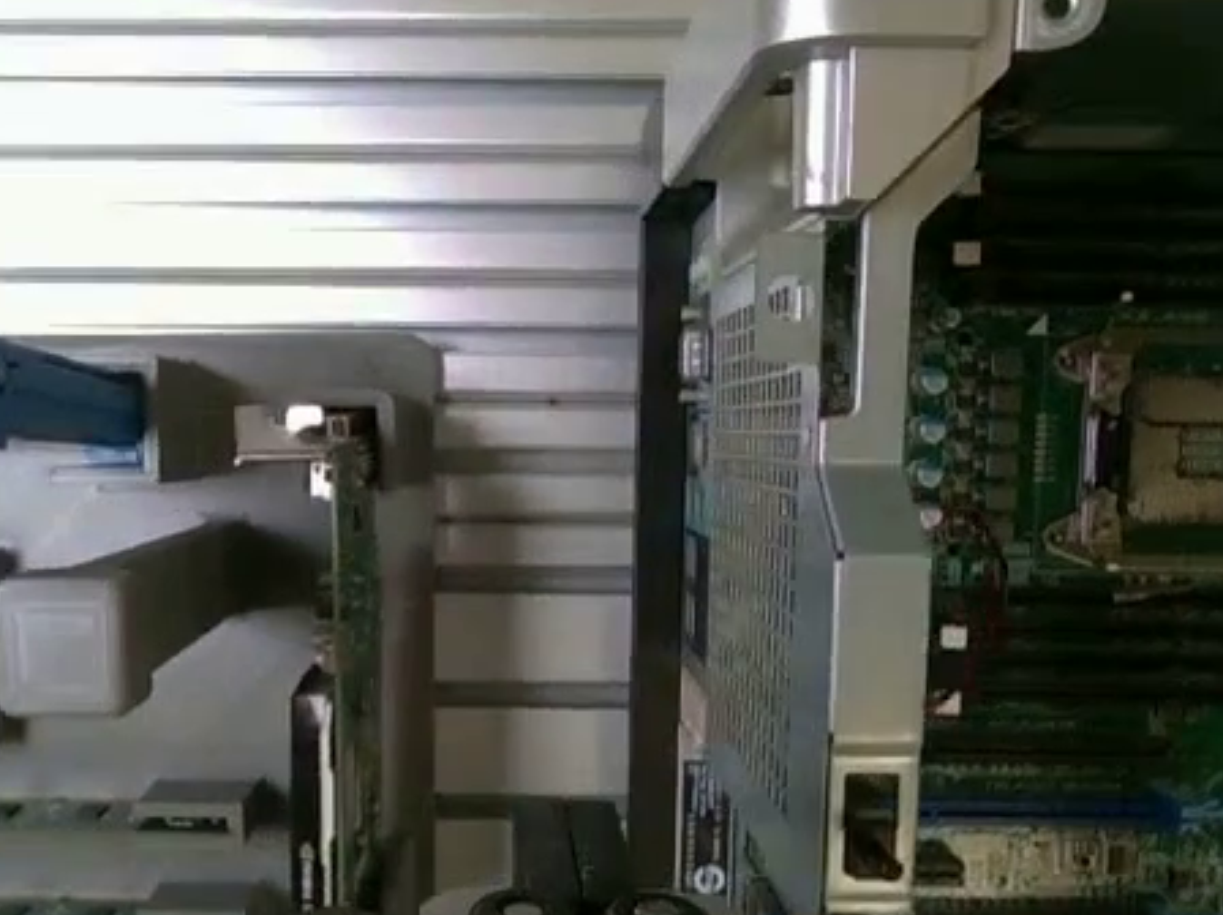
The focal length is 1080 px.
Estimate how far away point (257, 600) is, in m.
0.356
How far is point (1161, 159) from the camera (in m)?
0.325
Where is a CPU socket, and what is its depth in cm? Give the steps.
Position in the image: (1213, 437)
Edges: (1199, 330), (1199, 573)
Apparent size = 573 - 330 = 243 px
True size: about 7.6 cm
Distance from the camera = focal length * true size / apparent size = 1080 * 7.6 / 243 = 33.8 cm
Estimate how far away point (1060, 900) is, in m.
0.349
